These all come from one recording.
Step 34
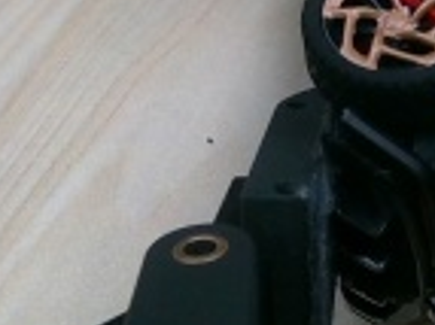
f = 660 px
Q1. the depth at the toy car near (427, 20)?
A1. 85 mm.

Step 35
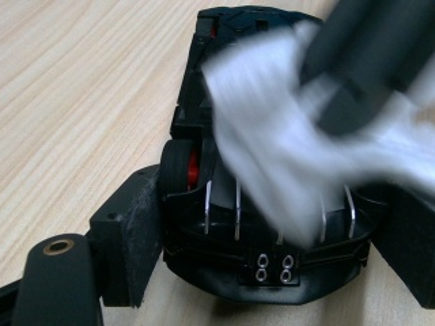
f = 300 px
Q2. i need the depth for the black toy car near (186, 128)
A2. 93 mm.

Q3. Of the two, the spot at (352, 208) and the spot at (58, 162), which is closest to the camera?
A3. The spot at (352, 208).

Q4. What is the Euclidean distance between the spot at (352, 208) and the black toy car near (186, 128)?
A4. 53 mm.

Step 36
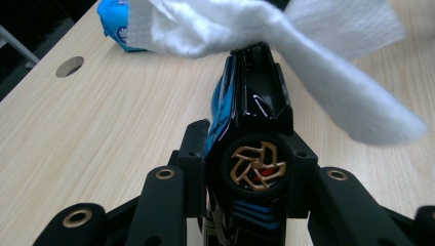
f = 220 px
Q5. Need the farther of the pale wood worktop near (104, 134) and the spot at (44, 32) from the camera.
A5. The spot at (44, 32).

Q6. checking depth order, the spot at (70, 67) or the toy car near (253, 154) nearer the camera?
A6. The toy car near (253, 154).

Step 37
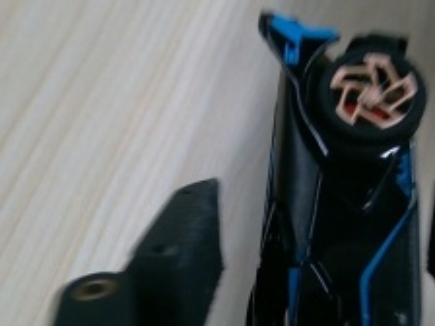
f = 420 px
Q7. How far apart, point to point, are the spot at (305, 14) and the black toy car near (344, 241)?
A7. 125 mm.

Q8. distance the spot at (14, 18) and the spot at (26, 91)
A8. 44 mm.

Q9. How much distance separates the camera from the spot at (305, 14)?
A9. 171 mm.

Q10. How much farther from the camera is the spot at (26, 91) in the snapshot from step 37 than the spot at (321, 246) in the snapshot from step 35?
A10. 126 mm.

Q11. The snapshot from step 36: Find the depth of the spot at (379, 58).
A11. 233 mm.

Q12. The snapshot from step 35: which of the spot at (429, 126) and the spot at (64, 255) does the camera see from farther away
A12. The spot at (429, 126).

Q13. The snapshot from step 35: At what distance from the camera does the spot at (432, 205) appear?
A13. 64 mm.

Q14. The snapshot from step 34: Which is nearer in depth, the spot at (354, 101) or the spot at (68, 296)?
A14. The spot at (354, 101).

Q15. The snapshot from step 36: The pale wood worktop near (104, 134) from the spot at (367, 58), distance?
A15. 305 mm.

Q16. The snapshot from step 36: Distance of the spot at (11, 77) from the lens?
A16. 1832 mm.

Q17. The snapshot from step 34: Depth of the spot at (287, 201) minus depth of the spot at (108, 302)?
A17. -62 mm.

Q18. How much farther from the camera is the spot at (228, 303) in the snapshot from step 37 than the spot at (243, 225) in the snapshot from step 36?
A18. 60 mm.

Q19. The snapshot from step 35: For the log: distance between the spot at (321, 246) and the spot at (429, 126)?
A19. 106 mm.

